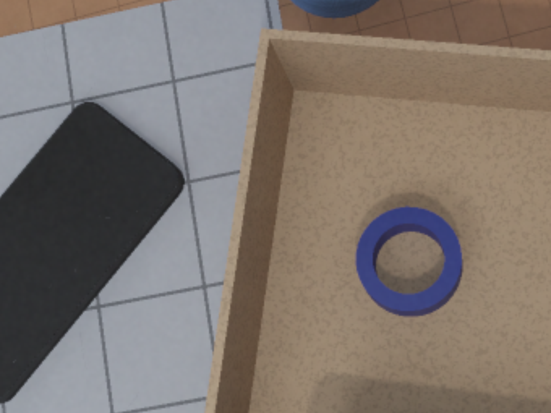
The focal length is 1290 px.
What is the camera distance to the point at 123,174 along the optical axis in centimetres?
61.5

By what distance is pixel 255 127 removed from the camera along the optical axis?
1.767 feet

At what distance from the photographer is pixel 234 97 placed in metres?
0.623

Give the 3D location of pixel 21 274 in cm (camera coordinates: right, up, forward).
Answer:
(-12.0, -3.2, 61.2)

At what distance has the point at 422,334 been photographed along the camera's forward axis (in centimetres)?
58.0

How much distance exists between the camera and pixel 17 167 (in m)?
0.633

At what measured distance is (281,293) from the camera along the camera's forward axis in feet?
1.951

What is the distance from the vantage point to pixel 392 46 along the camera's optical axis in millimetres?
537

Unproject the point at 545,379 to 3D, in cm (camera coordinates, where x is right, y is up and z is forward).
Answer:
(11.9, -7.7, 56.7)

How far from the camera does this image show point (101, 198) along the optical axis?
61.4cm

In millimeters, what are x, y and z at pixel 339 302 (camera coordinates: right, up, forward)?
(29, -44, 589)

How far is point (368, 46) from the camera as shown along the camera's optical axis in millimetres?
538
